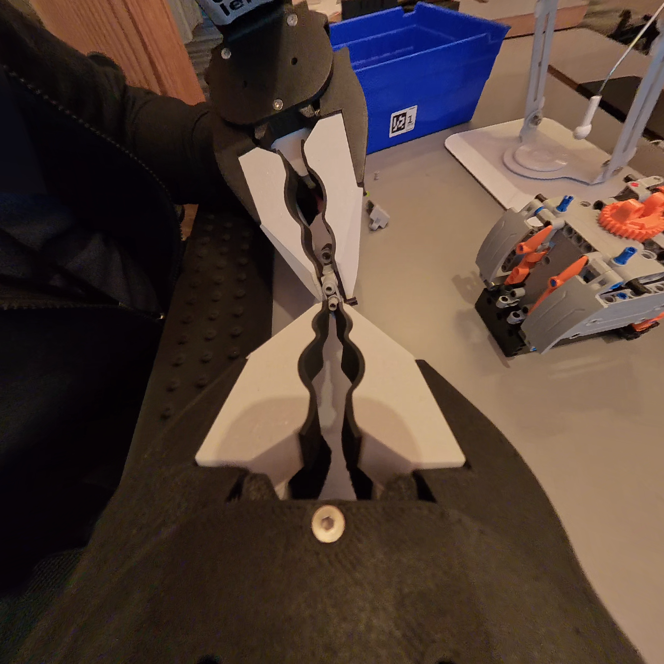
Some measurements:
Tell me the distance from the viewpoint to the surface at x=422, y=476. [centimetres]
~6.1 cm
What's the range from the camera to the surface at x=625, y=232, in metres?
~0.155 m
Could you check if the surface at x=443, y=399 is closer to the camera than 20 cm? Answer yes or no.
yes
